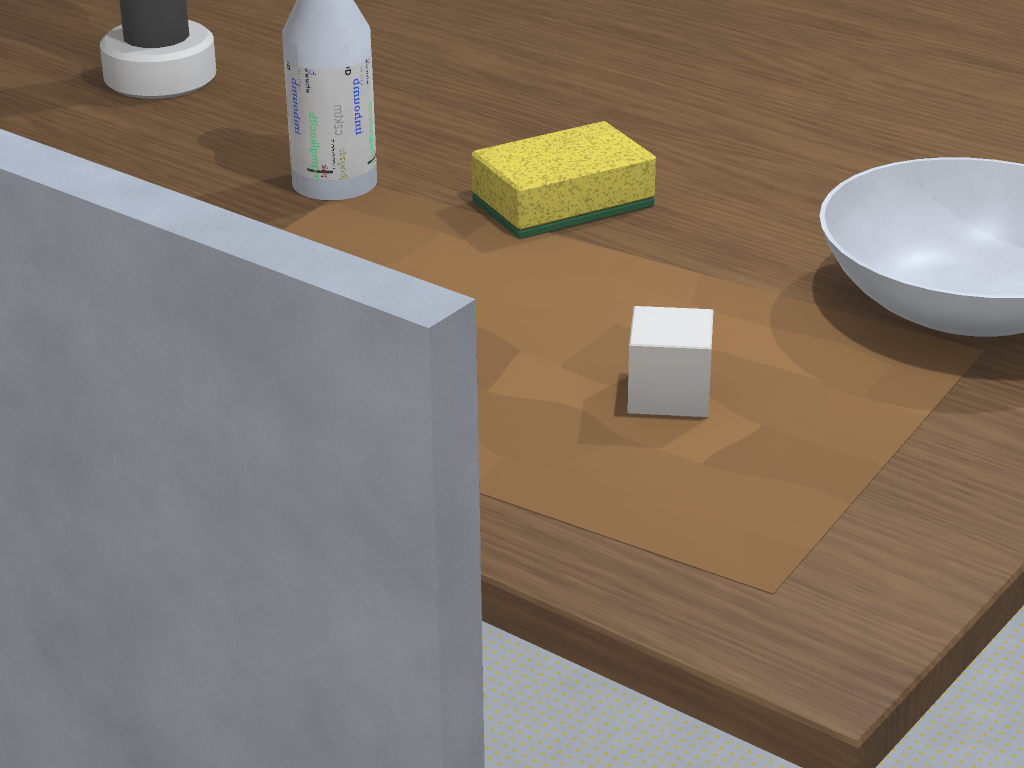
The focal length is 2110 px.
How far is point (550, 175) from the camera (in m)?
1.375
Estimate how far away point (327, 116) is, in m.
1.399
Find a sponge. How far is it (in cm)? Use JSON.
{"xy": [563, 179], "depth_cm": 137.2}
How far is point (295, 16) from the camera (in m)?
1.382
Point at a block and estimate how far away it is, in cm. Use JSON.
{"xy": [670, 361], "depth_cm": 116.8}
